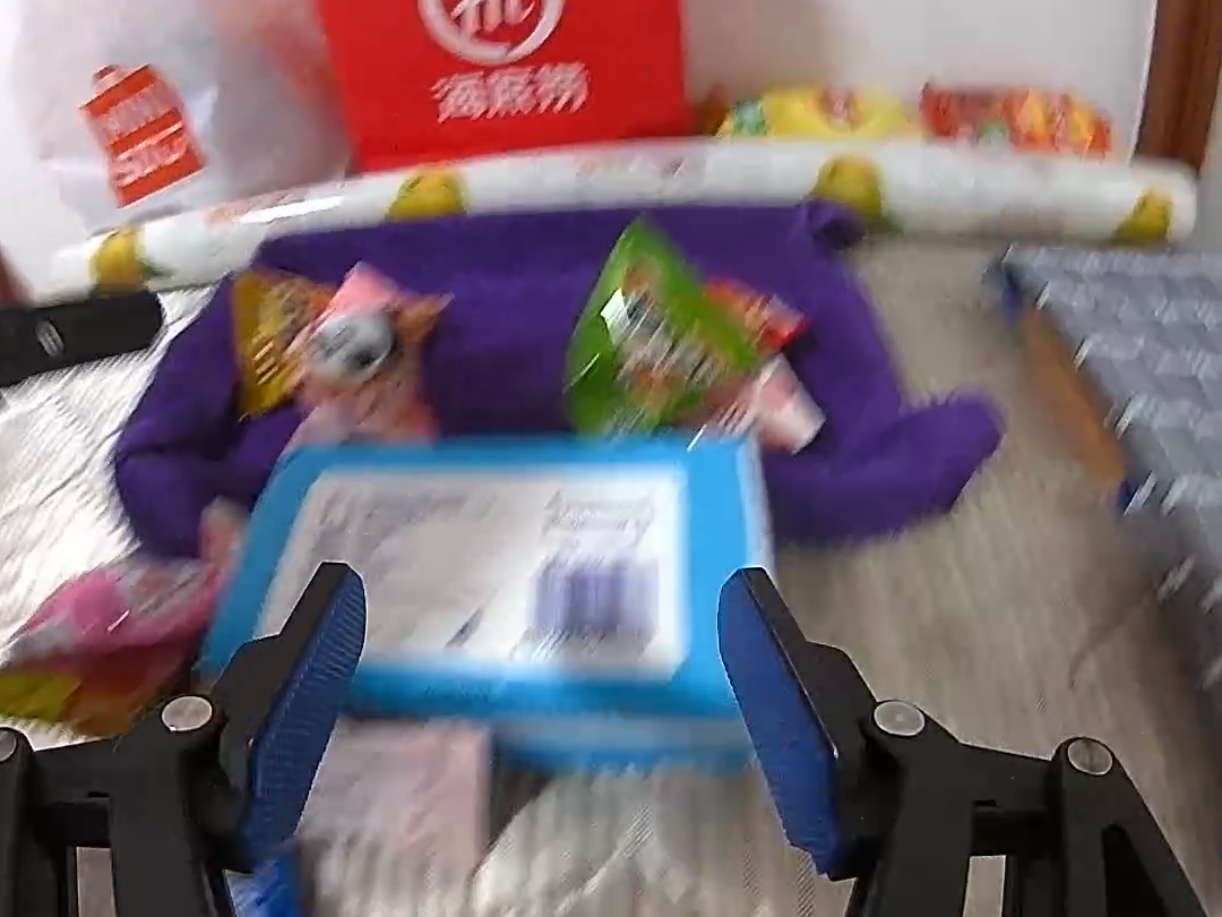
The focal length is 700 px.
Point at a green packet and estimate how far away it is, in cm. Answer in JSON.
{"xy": [654, 357], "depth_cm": 24.2}
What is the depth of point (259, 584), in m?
0.187
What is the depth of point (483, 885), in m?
0.164
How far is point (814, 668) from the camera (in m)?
0.078
